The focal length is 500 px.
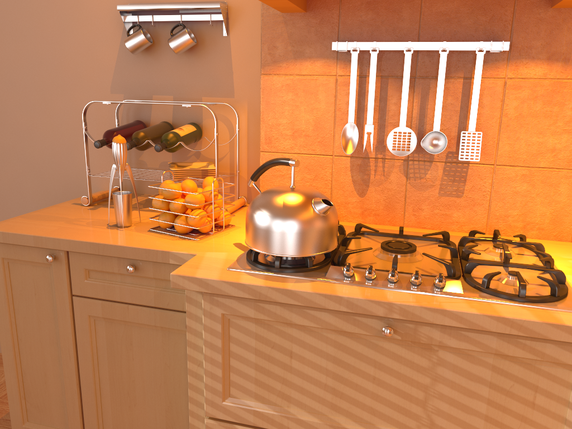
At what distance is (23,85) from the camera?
207 centimetres

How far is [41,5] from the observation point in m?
1.97

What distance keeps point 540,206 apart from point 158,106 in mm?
1398

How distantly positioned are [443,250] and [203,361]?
717 mm

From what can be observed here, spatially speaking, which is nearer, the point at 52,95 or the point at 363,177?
the point at 363,177

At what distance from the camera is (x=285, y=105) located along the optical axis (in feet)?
5.40

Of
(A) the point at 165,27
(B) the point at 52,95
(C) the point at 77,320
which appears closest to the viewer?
(C) the point at 77,320

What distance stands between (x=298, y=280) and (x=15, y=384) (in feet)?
3.70

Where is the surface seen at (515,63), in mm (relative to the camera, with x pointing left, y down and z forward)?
(-666, -438, 1436)

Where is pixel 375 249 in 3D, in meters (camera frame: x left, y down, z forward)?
(-0.24, 0.10, 1.35)

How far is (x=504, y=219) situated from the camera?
154cm

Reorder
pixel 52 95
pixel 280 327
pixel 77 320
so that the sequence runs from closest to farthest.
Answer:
1. pixel 280 327
2. pixel 77 320
3. pixel 52 95

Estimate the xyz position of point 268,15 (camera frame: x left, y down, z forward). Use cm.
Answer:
(5, -64, 159)

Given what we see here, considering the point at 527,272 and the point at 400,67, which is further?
the point at 400,67

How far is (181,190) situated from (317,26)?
0.67 metres

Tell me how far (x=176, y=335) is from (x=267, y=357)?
365 mm

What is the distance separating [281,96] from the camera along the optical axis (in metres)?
1.64

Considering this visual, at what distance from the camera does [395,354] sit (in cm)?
111

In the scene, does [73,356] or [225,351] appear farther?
[73,356]

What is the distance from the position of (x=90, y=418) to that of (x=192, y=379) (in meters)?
0.54

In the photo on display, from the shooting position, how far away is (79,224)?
62.0 inches

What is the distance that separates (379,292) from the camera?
1.10m

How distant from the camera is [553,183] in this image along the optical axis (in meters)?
1.48
